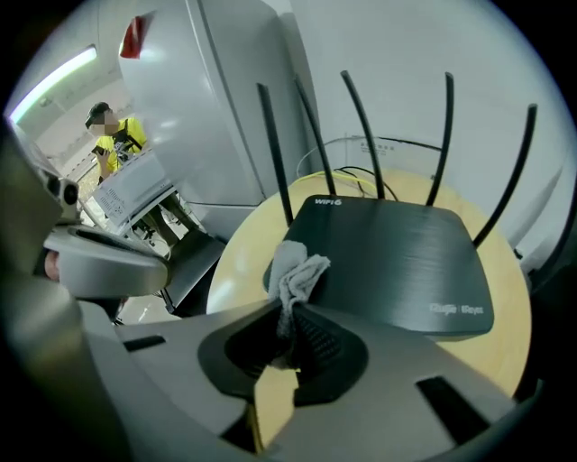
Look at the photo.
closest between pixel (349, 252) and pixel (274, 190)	pixel (349, 252)
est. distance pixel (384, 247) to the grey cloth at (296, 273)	0.098 m
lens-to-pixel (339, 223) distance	0.166 m
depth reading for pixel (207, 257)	0.579 m
